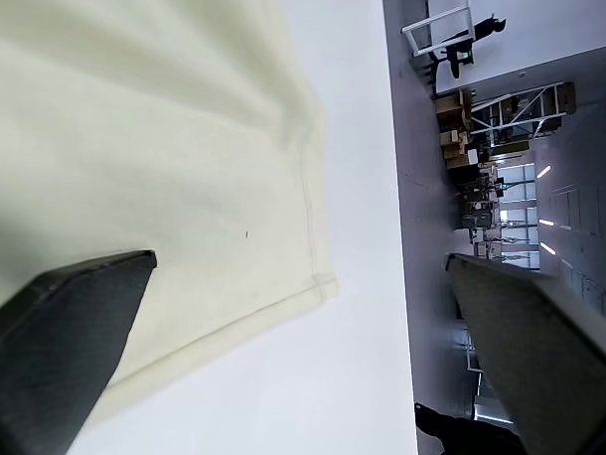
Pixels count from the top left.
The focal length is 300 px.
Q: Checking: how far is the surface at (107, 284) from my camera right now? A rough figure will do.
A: Depth: 7 cm.
